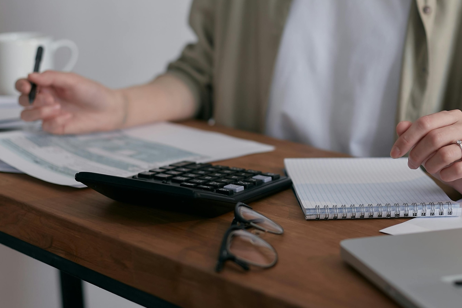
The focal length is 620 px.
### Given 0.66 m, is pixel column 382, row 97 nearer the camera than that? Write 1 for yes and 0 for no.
0

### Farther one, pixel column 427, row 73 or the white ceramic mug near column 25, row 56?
The white ceramic mug near column 25, row 56 lies farther out.

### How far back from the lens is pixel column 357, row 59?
That's 0.858 m.

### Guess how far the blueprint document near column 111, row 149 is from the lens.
The depth is 0.713 m.

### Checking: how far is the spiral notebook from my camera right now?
Roughly 0.581 m from the viewpoint.

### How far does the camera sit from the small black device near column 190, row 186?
That's 0.528 m.

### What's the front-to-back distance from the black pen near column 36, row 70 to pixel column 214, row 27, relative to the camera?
Pixel column 214, row 27 is farther by 0.227 m.

